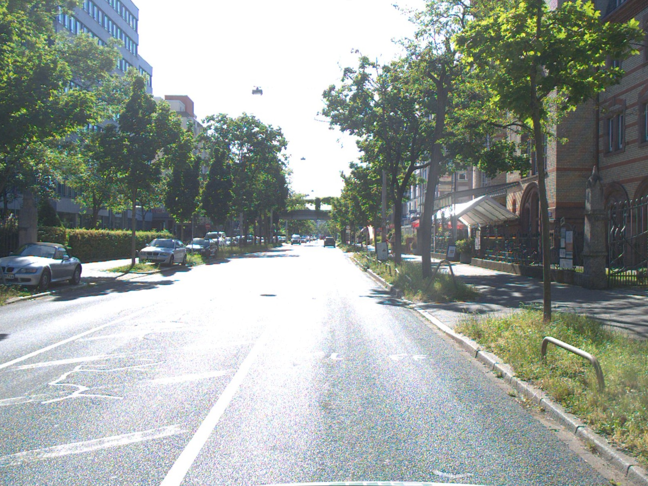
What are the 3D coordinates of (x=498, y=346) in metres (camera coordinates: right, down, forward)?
(2.36, 1.34, 8.79)

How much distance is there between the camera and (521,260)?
24.0 m

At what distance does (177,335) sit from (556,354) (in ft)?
18.8

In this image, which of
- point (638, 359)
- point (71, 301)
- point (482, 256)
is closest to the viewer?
point (638, 359)

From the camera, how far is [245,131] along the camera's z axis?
71.2 metres

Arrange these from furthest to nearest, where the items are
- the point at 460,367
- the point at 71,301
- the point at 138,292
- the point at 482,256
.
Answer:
the point at 482,256 > the point at 138,292 > the point at 71,301 > the point at 460,367

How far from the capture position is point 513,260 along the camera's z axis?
25263 millimetres

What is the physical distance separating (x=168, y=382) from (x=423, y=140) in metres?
21.5

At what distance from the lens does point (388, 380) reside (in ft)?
23.5

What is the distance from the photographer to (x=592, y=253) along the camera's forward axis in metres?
17.1

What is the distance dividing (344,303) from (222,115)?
6053 centimetres

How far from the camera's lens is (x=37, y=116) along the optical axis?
1661cm

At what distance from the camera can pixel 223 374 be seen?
7443 mm

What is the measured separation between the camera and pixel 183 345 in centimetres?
950

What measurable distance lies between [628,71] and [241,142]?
65.4 m

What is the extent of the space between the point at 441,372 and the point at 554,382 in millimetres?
1541

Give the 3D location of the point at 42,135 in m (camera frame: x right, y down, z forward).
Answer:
(-7.53, -2.74, 17.74)

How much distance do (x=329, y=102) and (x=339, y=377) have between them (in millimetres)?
20978

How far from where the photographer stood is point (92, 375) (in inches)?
289

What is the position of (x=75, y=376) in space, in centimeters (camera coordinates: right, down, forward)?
(-269, 138, 720)

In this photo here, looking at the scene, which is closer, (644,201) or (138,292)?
(138,292)

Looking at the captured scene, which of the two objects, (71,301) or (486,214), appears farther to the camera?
(486,214)

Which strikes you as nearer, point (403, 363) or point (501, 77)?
point (403, 363)
